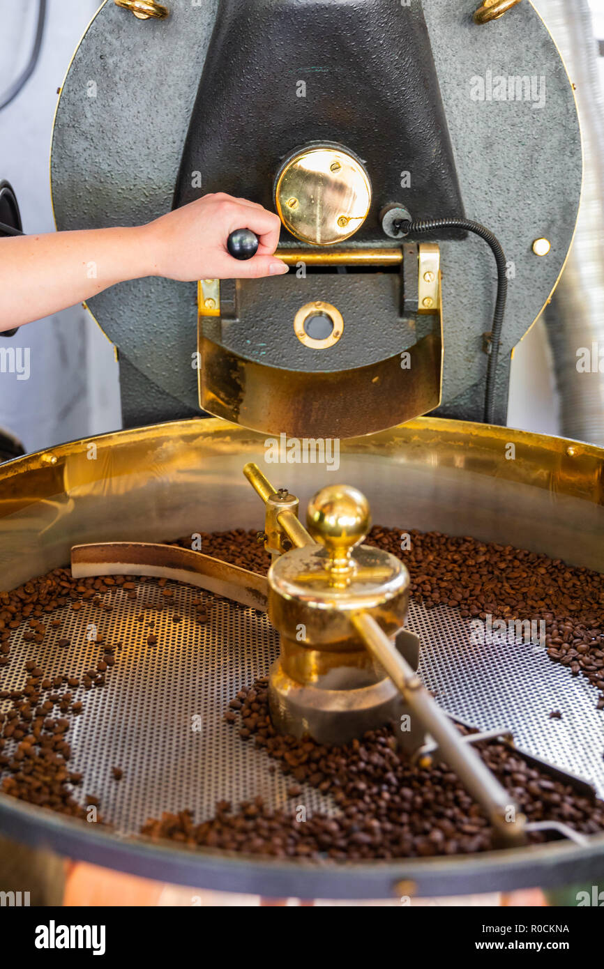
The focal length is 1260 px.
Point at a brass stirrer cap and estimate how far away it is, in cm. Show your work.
Pixel: (340, 526)
Endpoints: (337, 484), (343, 583)
Apparent span = √((343 - 337)² + (583 - 484)²) = 99 px
Physical span ≈ 7.1 cm
Depth = focal length × physical span / apparent span = 1260 × 7.1 / 99 = 90.4 cm
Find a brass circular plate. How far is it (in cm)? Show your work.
Pixel: (323, 195)
Endpoints: (315, 244), (330, 147)
Apparent span = √((330 - 315)² + (244 - 147)²) = 98 px
Physical span ≈ 9.0 cm
Depth = focal length × physical span / apparent span = 1260 × 9.0 / 98 = 115.7 cm
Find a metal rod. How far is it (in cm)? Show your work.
Pixel: (444, 733)
Endpoints: (357, 613), (522, 839)
Apparent span = √((522 - 357)² + (839 - 613)²) = 280 px
Physical span ≈ 17.5 cm
Depth = focal length × physical span / apparent span = 1260 × 17.5 / 280 = 78.8 cm
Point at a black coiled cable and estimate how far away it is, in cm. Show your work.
Pixel: (499, 297)
Endpoints: (451, 219), (492, 422)
Apparent span = √((492 - 451)² + (422 - 219)²) = 207 px
Physical span ≈ 19.9 cm
Depth = focal length × physical span / apparent span = 1260 × 19.9 / 207 = 121.1 cm
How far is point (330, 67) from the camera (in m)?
1.15
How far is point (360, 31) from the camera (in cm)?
113.0
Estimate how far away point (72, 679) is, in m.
1.04
